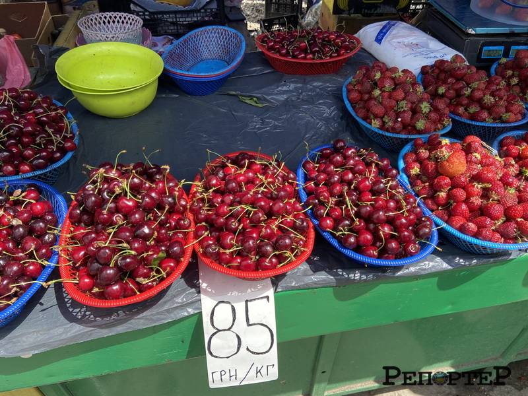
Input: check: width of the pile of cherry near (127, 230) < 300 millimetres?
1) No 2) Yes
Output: 2
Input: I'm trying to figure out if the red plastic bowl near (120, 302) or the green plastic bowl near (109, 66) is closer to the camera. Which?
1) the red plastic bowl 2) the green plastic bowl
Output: 1
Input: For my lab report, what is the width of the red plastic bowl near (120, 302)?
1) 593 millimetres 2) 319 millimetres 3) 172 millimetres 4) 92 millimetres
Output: 3
